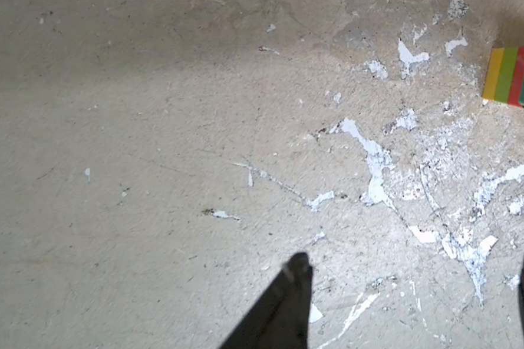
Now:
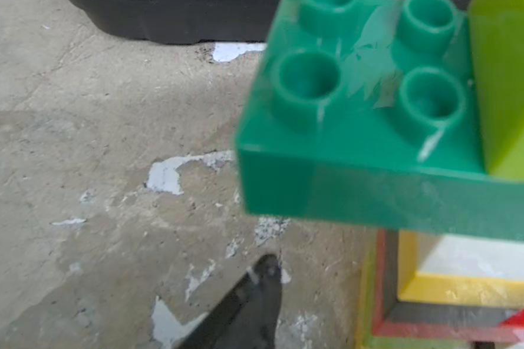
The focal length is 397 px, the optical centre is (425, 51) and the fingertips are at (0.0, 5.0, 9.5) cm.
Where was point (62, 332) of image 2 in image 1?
[357, 46]
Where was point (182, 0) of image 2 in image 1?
out of view
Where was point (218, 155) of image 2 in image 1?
out of view
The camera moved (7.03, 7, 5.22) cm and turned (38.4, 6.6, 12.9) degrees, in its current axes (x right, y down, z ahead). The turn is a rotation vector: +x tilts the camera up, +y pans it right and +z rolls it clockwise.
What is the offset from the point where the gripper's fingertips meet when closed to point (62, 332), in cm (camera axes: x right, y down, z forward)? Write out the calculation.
Match in image 1: (357, 46)
Lens distortion: small
Corrected for the turn = (357, 46) rotated by (-38.4, -6.6, -12.9) degrees = (319, 391)
Disparity in x = 319 − 62 = 257 px
Pixels from centre = 319 − 425 = -106 px
Depth = (focal length × move right − pixels from centre × move ahead) / disparity = (397 × 7.03 − (-106) × 5.22) / 257 = (2790.91 − (-553.32)) / 257 = 3344.23 / 257 = 13.0 cm
Right of the camera ≈ -11.9 cm
Down from the camera ≈ 8.6 cm
Offset = (right, down, depth) − fingertips = (-11.9, 8.6, 13.0) − (0.0, 5.0, 9.5) = (-11.9, 3.6, 3.5) cm
Between the fingers? no
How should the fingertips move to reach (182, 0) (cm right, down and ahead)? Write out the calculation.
Match in image 1: out of view, so can't triangulate
Depth ≈ 18.0 cm
Right of the camera = (x − centre x) × depth / focal length = (182 − 425) × 18.0 / 397 = -11.0 cm
Down from the camera = (y − centre y) × depth / focal length = (0 − 51) × 18.0 / 397 = -2.3 cm
Offset = (right, down, depth) − fingertips = (-11.0, -2.3, 18.0) − (0.0, 5.0, 9.5) = (-11.0, -7.3, 8.5) cm
Between the fingers? no
